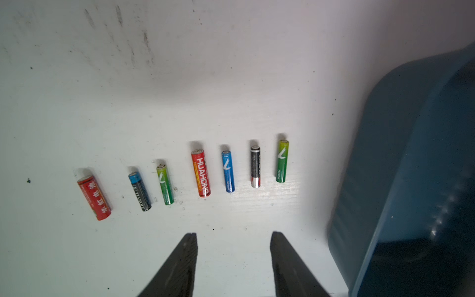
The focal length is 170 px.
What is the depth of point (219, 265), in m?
0.226
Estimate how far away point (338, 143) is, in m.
0.177
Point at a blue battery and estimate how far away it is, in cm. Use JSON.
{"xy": [226, 154], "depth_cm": 17.0}
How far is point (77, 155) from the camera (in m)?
0.176
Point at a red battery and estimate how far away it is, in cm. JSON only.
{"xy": [88, 184], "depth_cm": 17.6}
